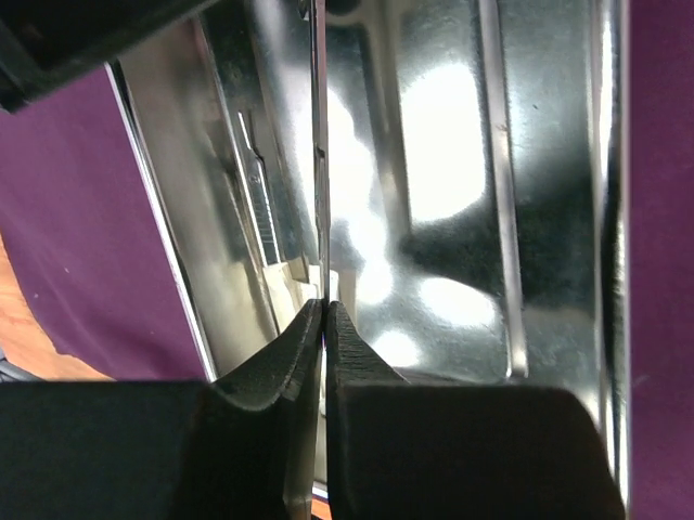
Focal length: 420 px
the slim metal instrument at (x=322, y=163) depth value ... 0.16 metres
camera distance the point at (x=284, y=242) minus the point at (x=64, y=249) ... -0.13 metres
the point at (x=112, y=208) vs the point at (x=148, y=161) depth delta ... 0.11 metres
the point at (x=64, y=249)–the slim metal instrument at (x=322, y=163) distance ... 0.27 metres
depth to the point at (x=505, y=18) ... 0.12 metres
